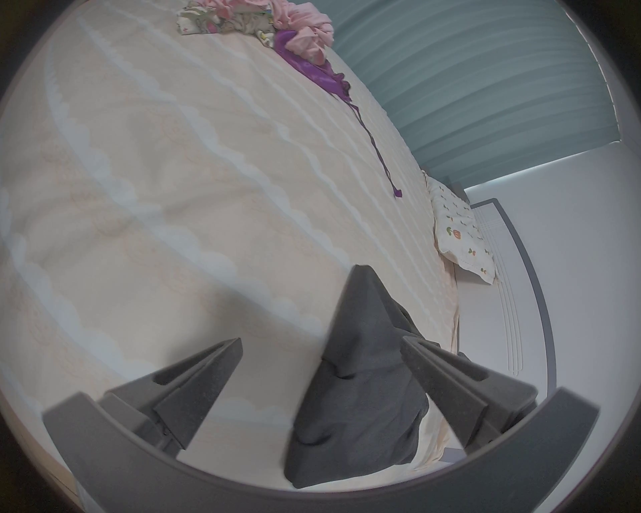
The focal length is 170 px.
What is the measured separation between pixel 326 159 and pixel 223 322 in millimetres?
211

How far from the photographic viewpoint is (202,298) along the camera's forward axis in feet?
0.293

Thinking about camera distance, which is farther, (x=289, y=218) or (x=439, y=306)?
(x=439, y=306)

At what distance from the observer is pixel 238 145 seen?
0.405 feet

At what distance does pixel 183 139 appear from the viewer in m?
0.091

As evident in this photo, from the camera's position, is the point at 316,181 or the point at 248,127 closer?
the point at 248,127

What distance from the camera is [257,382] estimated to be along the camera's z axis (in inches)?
3.79

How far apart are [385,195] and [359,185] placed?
0.340 feet

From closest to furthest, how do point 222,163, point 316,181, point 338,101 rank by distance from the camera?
point 222,163 → point 316,181 → point 338,101

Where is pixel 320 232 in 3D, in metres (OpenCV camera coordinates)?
(0.001, -0.023, 0.171)

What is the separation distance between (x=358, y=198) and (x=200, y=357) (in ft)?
0.815

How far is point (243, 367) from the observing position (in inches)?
3.69

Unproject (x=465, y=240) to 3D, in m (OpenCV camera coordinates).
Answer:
(0.651, -0.073, 0.634)

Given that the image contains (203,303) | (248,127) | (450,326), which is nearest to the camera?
(203,303)

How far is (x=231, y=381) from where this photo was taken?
86 millimetres

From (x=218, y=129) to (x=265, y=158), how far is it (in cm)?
5.0

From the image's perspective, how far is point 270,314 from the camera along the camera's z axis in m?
0.118

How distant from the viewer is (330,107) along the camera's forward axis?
267 millimetres

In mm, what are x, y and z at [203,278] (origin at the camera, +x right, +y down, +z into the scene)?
(-70, 13, 92)

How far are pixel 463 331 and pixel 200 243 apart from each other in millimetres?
943

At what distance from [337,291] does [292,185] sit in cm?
11.1

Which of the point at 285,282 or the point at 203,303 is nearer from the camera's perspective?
the point at 203,303

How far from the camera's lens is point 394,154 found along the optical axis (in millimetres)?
516
